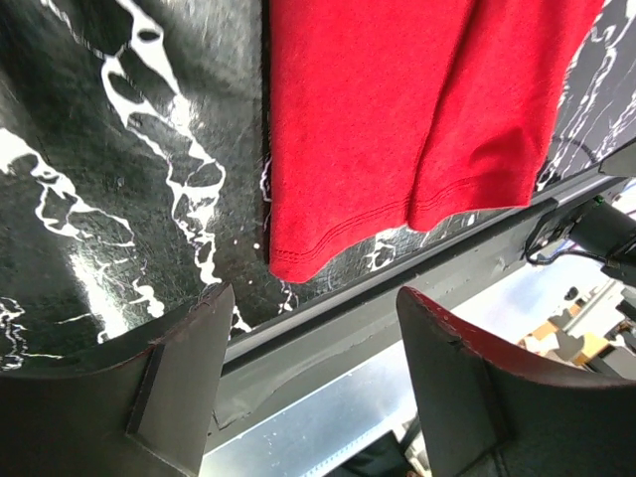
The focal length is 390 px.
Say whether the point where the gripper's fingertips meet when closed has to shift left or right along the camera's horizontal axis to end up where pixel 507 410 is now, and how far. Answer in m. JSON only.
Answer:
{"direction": "right", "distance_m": 0.033}

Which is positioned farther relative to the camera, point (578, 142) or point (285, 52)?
point (578, 142)

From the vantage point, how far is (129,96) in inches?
5.41

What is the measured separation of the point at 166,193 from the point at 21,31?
74 millimetres

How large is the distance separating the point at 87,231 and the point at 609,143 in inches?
20.02

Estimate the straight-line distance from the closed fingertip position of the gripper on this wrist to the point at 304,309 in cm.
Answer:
15.7

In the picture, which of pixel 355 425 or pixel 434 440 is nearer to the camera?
pixel 434 440

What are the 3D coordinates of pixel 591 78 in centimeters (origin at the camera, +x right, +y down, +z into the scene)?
(22.1, -13.3, 31.0)

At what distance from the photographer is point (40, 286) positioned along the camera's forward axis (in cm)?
16.7

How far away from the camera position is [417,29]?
0.586ft

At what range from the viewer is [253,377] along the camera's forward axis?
12.67 inches

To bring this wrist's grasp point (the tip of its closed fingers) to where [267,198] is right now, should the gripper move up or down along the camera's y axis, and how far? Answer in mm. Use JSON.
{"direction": "up", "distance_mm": 42}

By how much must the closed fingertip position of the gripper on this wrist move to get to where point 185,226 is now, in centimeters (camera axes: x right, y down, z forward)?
(-6.3, -2.7, 3.9)

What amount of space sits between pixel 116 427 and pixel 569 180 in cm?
49.6

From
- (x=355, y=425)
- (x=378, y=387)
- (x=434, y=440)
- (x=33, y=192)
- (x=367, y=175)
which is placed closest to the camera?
(x=434, y=440)

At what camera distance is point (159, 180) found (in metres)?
0.165

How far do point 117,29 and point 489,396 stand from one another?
0.146 meters

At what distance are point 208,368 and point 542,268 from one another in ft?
2.070

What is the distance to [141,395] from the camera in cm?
7.4

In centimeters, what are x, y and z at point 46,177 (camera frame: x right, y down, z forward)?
(-10.0, -2.4, 14.0)

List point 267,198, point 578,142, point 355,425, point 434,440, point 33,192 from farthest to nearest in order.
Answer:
point 355,425 > point 578,142 > point 267,198 > point 33,192 > point 434,440

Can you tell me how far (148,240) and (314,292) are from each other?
13.9cm

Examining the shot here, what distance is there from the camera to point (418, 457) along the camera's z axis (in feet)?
3.208

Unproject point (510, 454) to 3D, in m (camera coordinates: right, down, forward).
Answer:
(0.033, 0.037, 0.066)

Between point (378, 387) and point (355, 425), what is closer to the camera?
point (378, 387)

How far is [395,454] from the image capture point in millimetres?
1000

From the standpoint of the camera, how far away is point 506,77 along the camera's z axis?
23.1 cm
